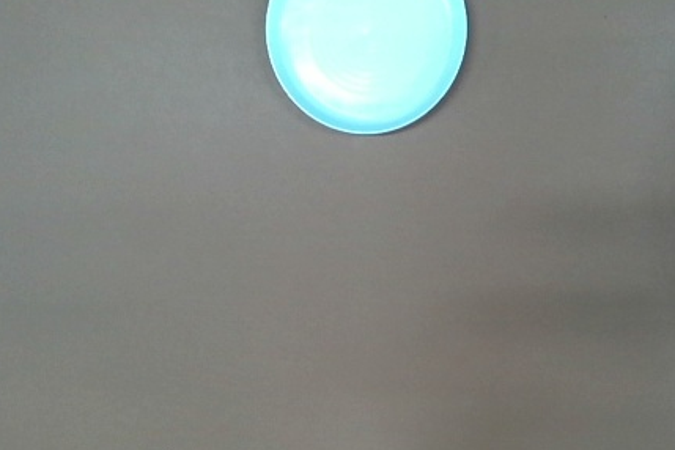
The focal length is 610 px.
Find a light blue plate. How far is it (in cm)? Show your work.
Location: (367, 27)
Edge pixels: (266, 28), (468, 28)
Size in pixels = 468 - 266 = 202 px
Actual size ≈ 18.5 cm
Depth = focal length * actual size / size in pixels = 610 * 18.5 / 202 = 55.9 cm
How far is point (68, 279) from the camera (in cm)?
64.1
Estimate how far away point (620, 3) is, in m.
0.554
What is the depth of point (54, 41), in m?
0.591
